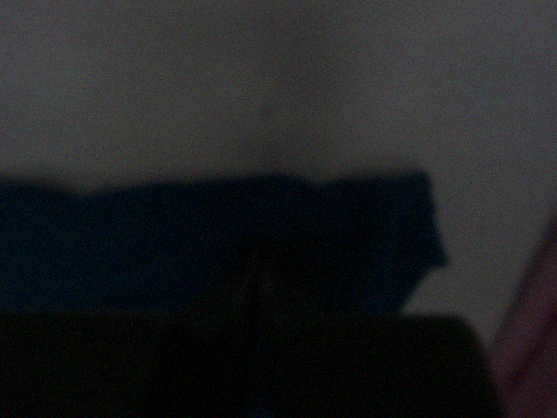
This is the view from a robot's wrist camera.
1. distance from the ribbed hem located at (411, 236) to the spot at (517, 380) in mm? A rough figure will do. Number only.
87
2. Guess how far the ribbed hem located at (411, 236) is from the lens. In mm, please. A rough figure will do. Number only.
137
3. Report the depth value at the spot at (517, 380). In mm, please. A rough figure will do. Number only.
153
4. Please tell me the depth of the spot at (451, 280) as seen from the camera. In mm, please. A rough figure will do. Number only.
148
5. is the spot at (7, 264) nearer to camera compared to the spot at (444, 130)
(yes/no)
No
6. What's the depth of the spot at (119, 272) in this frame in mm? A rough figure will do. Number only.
151
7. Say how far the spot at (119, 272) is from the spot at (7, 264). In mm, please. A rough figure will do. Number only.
50
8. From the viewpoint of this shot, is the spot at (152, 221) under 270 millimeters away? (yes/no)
Yes
